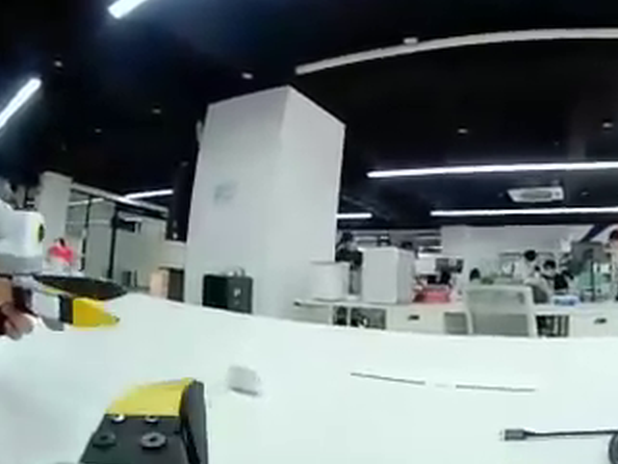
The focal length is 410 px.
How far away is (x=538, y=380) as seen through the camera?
54.7cm

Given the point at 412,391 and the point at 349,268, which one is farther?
the point at 349,268

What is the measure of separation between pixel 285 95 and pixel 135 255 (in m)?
3.961

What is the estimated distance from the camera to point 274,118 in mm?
3599

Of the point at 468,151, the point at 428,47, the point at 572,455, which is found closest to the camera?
the point at 572,455

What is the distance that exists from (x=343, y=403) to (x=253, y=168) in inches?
128.73

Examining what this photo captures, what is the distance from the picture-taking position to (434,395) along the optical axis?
513 millimetres

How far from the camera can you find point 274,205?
344.3cm

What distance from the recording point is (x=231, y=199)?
370.0 centimetres

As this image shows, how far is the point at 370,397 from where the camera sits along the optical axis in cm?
52.0

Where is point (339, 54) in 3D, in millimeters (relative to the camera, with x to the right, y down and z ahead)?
(198, -1511, 3266)

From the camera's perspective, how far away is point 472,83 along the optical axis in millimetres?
3385

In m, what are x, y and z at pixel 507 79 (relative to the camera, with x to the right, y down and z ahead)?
(1.734, -1.404, 3.178)

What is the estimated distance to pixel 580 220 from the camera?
15.123ft

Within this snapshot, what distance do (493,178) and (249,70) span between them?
11.095 ft

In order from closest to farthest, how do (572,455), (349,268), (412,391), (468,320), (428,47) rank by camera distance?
(572,455) → (412,391) → (468,320) → (428,47) → (349,268)

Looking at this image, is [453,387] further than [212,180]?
No

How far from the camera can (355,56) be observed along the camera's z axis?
3.147m

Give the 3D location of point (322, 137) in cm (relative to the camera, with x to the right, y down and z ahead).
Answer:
(11.5, -93.8, 401.6)

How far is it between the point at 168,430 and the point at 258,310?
10.975 feet

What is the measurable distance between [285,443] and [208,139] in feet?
13.091

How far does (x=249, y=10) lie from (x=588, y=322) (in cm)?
328.1

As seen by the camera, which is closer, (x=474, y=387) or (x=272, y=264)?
(x=474, y=387)
